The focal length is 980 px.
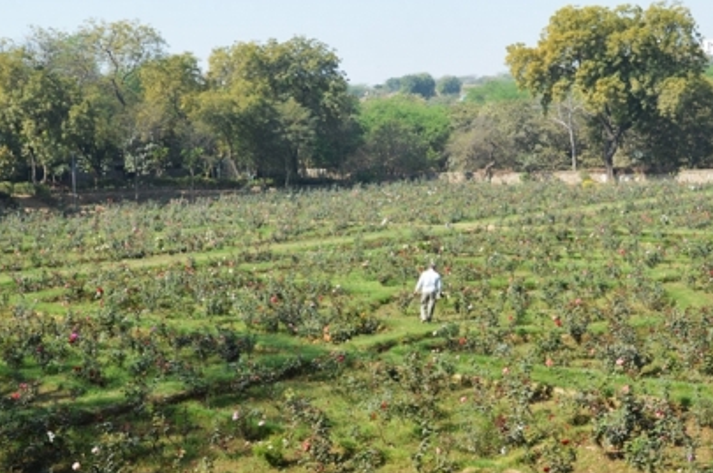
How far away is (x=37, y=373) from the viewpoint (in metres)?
12.4

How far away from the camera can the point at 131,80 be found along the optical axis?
2353 inches

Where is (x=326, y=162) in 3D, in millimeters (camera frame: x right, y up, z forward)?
(-1893, 4684, 62772)

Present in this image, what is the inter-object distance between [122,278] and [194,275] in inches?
55.9

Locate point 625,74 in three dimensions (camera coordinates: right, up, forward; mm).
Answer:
(14929, 8938, 54349)

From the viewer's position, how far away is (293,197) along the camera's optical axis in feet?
136

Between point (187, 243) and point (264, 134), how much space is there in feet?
93.3

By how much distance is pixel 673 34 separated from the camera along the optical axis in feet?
179

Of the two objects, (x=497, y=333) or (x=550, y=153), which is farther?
(x=550, y=153)

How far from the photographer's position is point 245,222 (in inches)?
1176

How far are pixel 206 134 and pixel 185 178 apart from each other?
10.1ft

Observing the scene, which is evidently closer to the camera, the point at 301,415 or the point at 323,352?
the point at 301,415

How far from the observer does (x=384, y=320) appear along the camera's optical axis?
15370 mm

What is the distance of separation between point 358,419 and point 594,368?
11.2 feet

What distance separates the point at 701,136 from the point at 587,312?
154 feet

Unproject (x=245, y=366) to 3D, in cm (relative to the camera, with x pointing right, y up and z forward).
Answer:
(-138, -163, 1213)

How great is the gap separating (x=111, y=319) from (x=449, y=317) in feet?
17.2

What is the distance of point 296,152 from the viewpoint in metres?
55.5

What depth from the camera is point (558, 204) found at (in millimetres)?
35695

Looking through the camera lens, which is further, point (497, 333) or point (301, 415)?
point (497, 333)

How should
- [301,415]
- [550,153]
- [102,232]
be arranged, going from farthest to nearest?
[550,153], [102,232], [301,415]

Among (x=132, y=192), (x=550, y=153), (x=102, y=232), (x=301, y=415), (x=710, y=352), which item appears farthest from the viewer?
(x=550, y=153)

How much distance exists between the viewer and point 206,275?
18.8 metres
